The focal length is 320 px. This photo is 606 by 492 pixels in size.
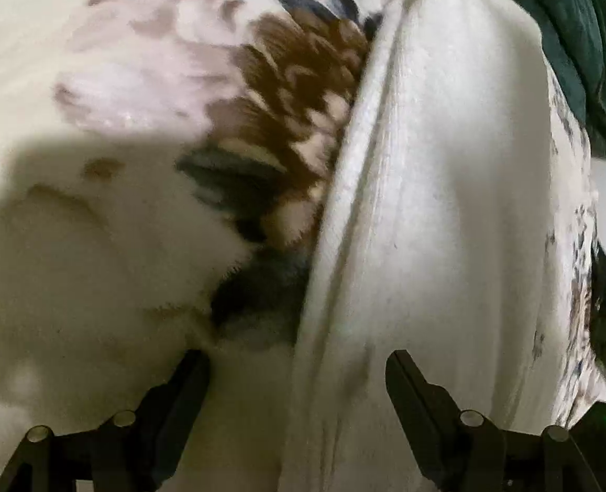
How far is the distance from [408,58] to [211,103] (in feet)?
0.392

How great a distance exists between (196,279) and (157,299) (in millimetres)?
13

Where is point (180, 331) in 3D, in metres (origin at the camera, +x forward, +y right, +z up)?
(0.088, -0.037, -0.025)

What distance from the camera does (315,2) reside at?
13.0 centimetres

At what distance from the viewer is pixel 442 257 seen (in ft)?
0.498

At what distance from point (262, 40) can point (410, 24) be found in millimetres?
111

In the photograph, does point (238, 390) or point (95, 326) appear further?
point (238, 390)

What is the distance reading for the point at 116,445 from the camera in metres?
0.056

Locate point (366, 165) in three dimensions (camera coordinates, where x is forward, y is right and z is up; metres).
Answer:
(0.128, 0.026, 0.034)

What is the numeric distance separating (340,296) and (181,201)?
0.065 m

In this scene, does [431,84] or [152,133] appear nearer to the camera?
[152,133]

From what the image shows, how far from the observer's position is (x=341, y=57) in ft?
0.438

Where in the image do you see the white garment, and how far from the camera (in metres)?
(440, 208), 0.154 metres

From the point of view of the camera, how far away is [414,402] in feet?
0.273

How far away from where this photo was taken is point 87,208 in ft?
0.250

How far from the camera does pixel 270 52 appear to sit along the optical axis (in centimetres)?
11.2

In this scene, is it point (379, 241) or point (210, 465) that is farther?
point (379, 241)

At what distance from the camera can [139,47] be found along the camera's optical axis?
8.6 cm
